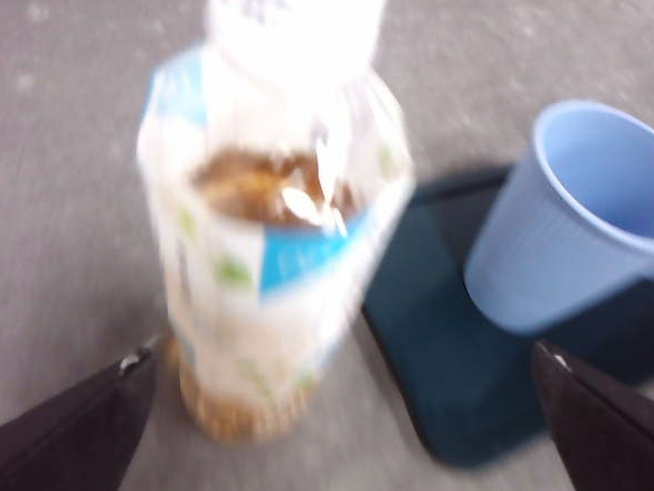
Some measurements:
- greater camera distance (the surface at [13, 267], the surface at [575, 450]): The surface at [13, 267].
- 3D dist the surface at [328, 412] to the surface at [72, 34]: 32.4 centimeters.
- depth at the surface at [574, 120]: 24.5 centimeters.
